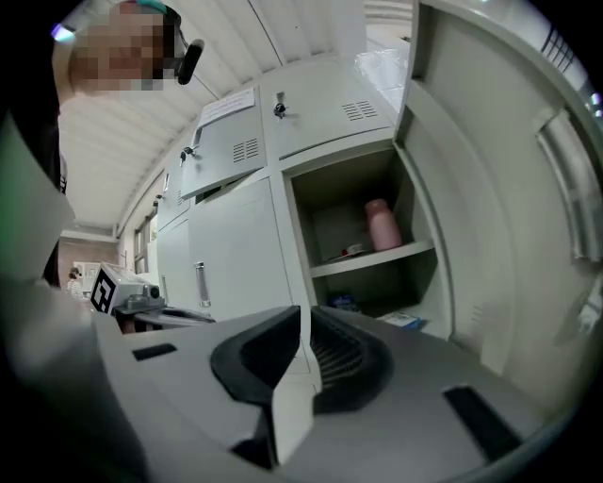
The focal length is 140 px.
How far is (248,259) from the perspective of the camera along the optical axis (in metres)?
0.279

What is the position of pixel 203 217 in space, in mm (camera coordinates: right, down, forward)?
(-257, -55, 321)

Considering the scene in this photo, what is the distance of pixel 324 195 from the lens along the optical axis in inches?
18.76

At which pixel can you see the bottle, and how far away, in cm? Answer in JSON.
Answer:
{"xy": [379, 225], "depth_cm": 34.4}

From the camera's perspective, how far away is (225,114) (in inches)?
13.48

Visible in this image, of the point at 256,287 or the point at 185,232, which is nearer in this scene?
the point at 256,287

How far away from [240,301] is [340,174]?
384 mm

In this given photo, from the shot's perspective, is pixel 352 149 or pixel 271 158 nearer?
pixel 352 149

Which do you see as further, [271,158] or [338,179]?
[338,179]

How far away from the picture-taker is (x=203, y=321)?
144mm

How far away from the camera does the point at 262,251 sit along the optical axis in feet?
0.900

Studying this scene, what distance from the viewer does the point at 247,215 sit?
0.292 meters

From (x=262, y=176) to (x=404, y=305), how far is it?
1.951ft

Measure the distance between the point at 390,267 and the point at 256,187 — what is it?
1.958 ft

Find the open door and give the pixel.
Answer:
[509,190]

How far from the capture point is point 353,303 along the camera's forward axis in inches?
19.57

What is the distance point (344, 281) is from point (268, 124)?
24.87 inches

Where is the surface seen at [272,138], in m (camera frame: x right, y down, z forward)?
(-0.077, -0.248, 0.304)

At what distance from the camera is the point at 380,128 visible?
235mm
